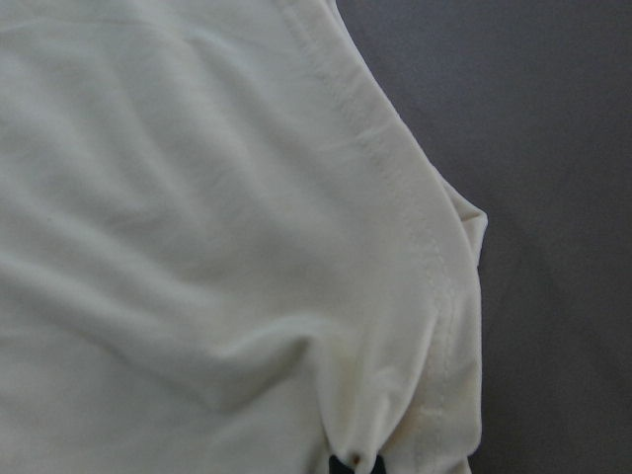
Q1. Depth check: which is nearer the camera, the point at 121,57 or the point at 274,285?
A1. The point at 274,285.

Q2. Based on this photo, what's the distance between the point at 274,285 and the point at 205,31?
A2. About 5.4 inches.

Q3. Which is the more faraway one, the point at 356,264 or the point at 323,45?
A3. The point at 323,45.

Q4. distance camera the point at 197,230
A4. About 7.7 inches.

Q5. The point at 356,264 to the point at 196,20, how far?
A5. About 6.0 inches.

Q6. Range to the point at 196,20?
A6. About 9.2 inches.

